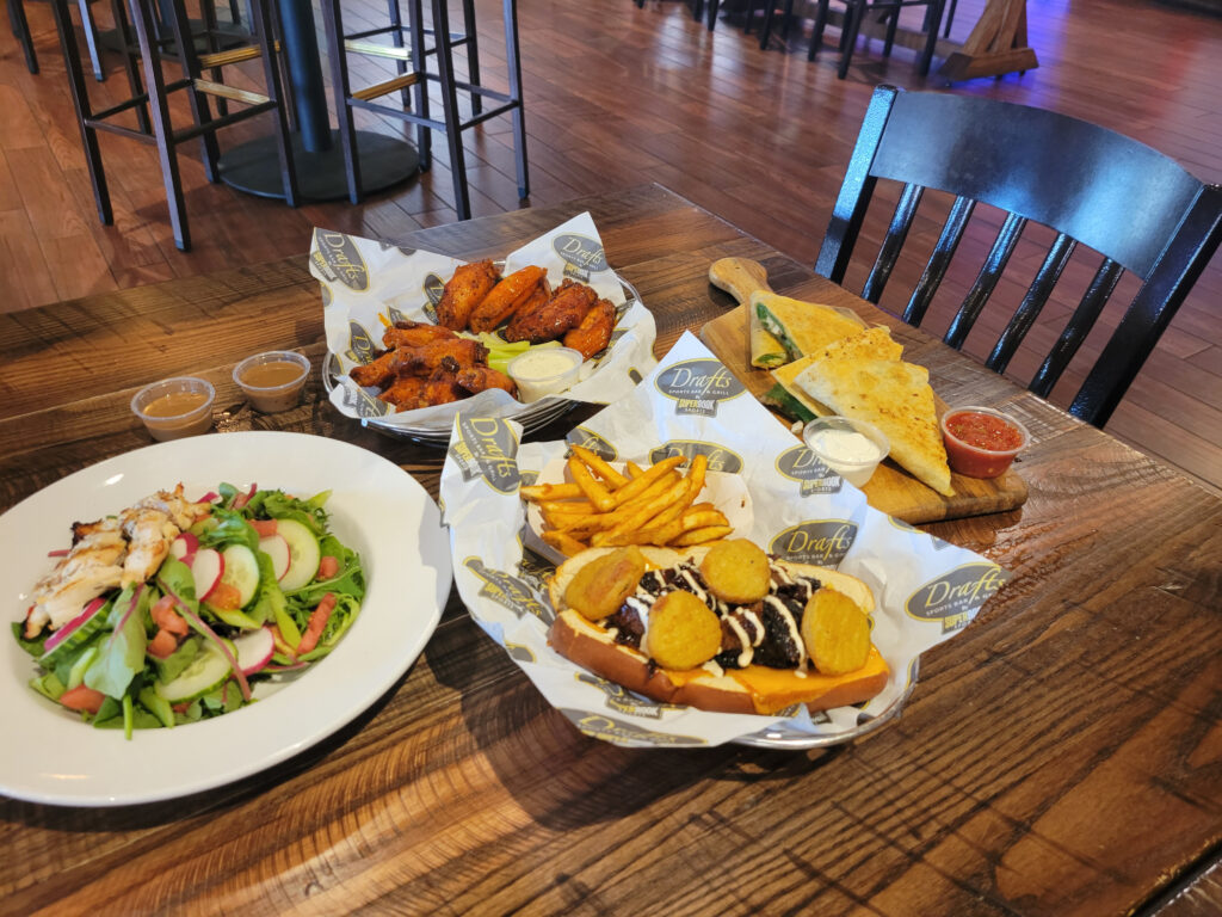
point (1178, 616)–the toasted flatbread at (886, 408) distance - 256 mm.
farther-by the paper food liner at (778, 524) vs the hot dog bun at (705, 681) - 139 mm.
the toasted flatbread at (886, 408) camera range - 867 mm.
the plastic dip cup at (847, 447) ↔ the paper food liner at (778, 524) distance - 101 mm.
